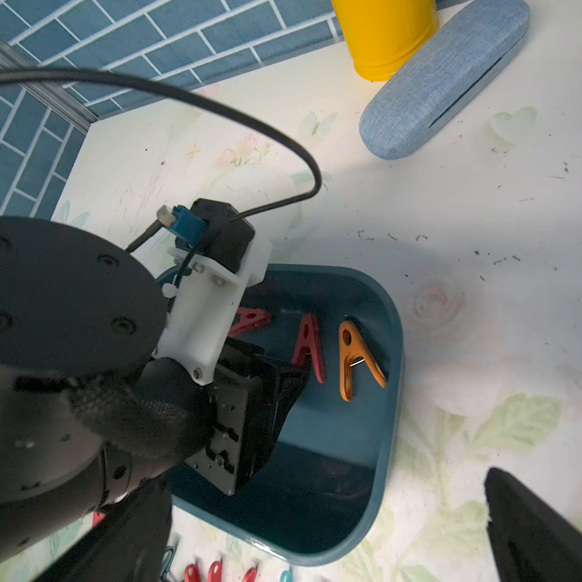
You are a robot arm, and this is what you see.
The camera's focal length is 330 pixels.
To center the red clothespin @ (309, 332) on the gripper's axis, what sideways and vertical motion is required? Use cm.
The sideways and vertical offset from the gripper's axis to the red clothespin @ (309, 332) is 0.9 cm to the left and 6.1 cm down.
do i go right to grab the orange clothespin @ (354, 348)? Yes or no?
yes
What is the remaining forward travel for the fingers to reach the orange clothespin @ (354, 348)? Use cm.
Still 15.2 cm.
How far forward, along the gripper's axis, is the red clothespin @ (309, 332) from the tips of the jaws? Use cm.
Still 17.9 cm.
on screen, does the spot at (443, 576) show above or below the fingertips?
The spot at (443, 576) appears below the fingertips in the image.
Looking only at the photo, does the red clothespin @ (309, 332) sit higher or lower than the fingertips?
The red clothespin @ (309, 332) is higher in the photo.
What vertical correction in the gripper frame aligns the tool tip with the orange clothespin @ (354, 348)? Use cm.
The TCP, moving up or down in the end effector's frame to center on the orange clothespin @ (354, 348), needs to go 5.8 cm down.
